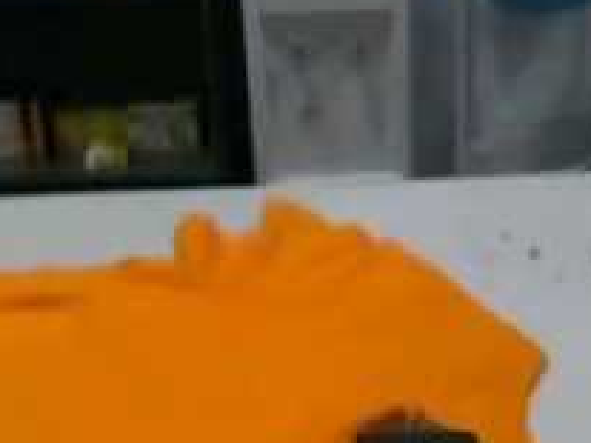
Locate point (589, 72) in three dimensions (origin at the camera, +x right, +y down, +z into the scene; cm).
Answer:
(65.9, -33.1, 204.5)

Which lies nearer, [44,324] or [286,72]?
[44,324]

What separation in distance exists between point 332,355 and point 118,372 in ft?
0.38

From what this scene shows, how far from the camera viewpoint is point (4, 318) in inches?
22.85

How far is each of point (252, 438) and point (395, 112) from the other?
1348 mm

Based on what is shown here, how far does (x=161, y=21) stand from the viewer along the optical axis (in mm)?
2062

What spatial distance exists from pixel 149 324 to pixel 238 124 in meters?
1.52

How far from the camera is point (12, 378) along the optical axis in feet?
1.69

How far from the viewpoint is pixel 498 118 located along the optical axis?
2.09 metres

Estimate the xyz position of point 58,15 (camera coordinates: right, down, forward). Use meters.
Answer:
(-0.510, -0.446, 2.073)

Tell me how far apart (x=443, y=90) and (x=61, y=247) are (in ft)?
4.97

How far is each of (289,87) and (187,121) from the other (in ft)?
1.19

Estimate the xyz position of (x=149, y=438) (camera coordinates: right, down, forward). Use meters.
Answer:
(-0.068, 0.103, 0.452)

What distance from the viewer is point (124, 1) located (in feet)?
6.73

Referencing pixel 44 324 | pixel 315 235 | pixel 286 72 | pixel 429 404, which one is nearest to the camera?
pixel 429 404

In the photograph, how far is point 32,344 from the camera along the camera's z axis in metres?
0.55

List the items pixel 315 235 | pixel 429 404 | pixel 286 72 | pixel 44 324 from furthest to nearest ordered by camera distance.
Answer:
1. pixel 286 72
2. pixel 315 235
3. pixel 44 324
4. pixel 429 404

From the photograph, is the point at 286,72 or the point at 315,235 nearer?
the point at 315,235

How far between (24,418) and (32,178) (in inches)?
59.05

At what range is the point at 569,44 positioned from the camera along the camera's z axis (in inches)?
79.75

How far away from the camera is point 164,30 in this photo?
2070 millimetres

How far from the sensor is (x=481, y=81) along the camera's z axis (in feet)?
6.78

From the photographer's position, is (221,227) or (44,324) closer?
(44,324)
